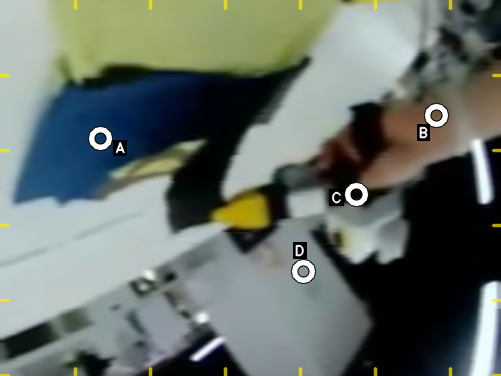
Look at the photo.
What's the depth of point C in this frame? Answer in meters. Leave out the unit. 0.30
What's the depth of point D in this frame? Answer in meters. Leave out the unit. 3.33
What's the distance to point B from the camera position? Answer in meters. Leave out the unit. 0.26
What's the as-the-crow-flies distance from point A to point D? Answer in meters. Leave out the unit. 3.27
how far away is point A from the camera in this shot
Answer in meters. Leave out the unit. 0.26
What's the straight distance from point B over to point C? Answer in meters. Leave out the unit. 0.10
